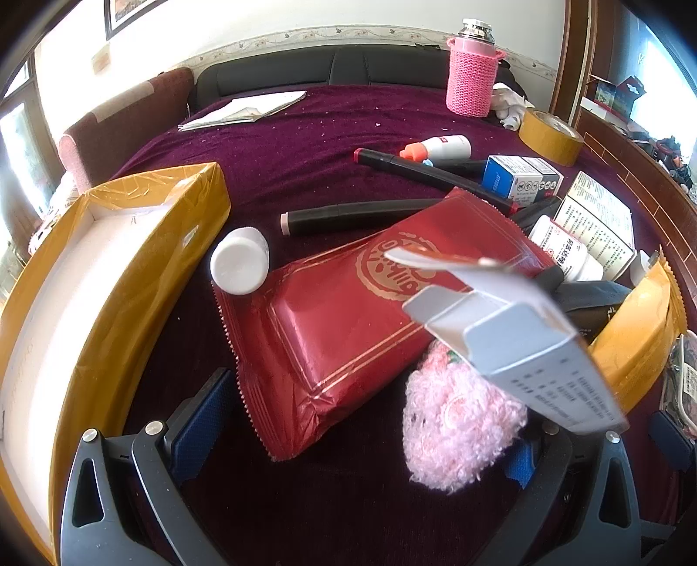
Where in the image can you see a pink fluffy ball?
[457,426]

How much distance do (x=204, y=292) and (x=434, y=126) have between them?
0.33 m

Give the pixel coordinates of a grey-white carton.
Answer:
(522, 348)

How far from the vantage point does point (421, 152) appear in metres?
0.20

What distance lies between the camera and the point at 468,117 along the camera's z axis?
328 millimetres

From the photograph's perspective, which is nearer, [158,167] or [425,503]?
[425,503]

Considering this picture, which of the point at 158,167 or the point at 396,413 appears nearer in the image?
the point at 396,413

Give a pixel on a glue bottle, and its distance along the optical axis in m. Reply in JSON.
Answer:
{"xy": [439, 149], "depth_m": 0.201}

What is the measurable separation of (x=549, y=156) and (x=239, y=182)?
1.299 ft

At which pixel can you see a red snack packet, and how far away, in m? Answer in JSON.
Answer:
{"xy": [348, 330], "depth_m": 0.099}

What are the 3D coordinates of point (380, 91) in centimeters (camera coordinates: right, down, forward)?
(6.1, -39.3, 40.5)

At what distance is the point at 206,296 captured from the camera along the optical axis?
0.444ft

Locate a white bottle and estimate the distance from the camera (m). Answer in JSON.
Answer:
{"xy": [239, 261], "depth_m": 0.105}

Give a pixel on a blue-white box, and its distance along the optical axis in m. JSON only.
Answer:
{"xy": [518, 176], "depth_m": 0.157}

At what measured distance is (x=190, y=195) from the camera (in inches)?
5.08

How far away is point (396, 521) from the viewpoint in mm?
73

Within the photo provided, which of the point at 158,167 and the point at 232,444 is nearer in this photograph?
the point at 232,444

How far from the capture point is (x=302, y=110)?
33.4 centimetres

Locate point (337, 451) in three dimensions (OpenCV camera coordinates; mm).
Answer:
(-5, 61, 91)

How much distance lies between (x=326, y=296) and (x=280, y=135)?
0.26 metres

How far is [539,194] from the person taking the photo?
0.17 meters

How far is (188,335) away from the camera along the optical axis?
12.1 cm

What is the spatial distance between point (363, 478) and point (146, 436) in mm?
78
